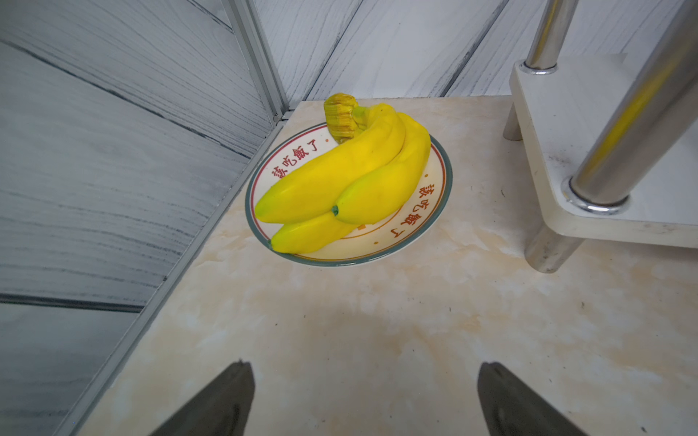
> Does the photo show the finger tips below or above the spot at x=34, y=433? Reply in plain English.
In the photo, the finger tips are above the spot at x=34, y=433.
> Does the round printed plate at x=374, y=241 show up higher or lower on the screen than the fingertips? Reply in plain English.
The round printed plate at x=374, y=241 is higher in the image.
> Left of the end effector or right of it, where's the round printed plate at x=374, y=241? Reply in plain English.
The side of the gripper that the round printed plate is on is the right.
